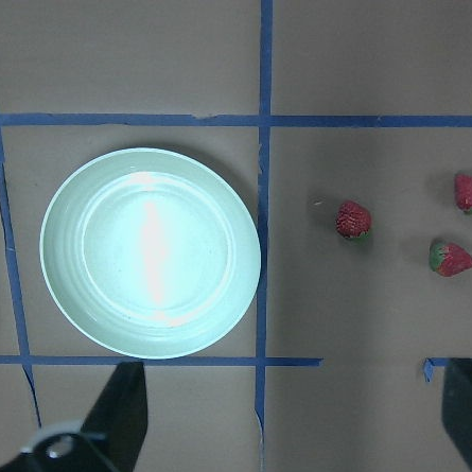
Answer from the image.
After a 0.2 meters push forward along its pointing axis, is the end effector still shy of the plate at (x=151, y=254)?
Yes.

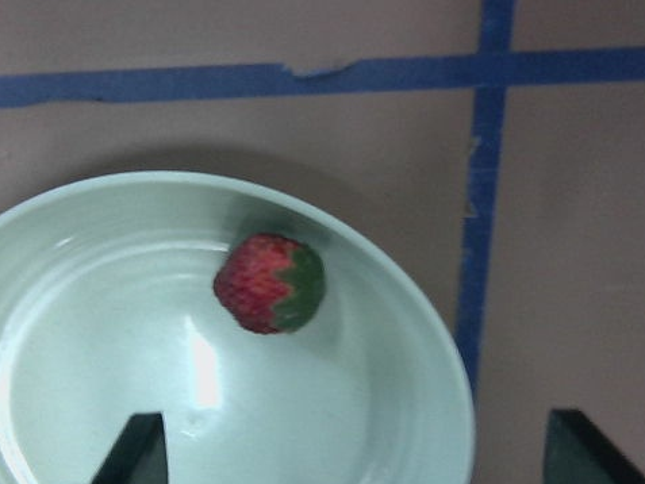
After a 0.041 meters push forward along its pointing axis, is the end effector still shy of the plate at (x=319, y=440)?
Yes.

